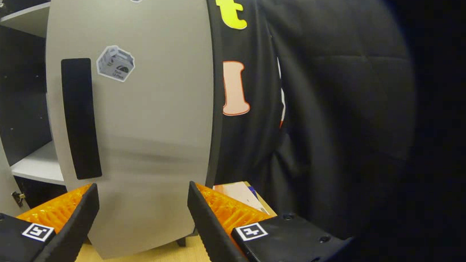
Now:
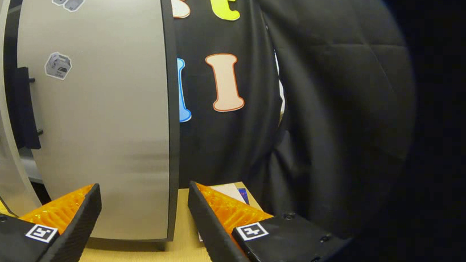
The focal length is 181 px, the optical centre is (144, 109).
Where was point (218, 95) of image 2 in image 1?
[226, 100]
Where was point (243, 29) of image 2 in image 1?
[249, 38]
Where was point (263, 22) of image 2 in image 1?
[268, 32]
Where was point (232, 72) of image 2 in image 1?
[239, 79]
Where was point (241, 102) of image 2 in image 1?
[247, 107]
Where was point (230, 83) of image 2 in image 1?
[237, 89]
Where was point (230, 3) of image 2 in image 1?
[238, 12]
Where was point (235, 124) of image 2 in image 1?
[241, 127]
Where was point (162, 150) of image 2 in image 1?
[204, 149]
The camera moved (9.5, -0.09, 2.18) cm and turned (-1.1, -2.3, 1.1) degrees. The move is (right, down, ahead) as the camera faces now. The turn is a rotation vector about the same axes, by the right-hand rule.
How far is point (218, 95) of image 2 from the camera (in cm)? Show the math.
Same point in image 1: (226, 100)
Lens distortion: too large to triangulate
Estimated depth ≈ 80.7 cm
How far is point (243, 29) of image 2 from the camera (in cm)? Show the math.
Same point in image 1: (249, 38)
Lens distortion: too large to triangulate
Estimated depth ≈ 79.4 cm
